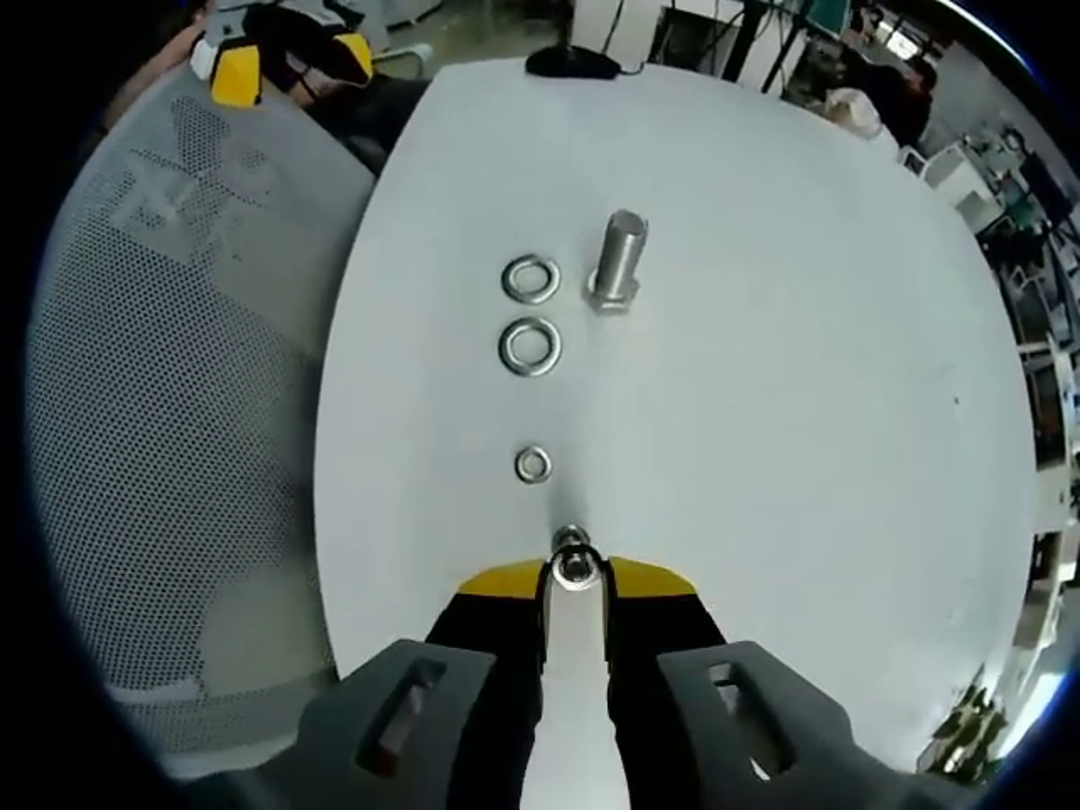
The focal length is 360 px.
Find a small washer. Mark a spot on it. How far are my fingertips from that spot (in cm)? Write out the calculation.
Where the fingertips would meet: pixel (590, 548), depth ≈ 12.8 cm
Small washer: pixel (527, 296), depth ≈ 20.8 cm
Ahead = object depth − fingertip depth = 20.8 − 12.8 = 8.0 cm
Right of the fingertips ≈ -3.1 cm
Down from the fingertips ≈ -11.9 cm
Straight-line distance = √(ahead² + right² + down²) = √(8.0² + (-3.1)² + (-11.9)²) = 14.7 cm
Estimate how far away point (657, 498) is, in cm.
18.1
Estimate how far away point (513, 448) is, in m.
0.186
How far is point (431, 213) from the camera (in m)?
0.228
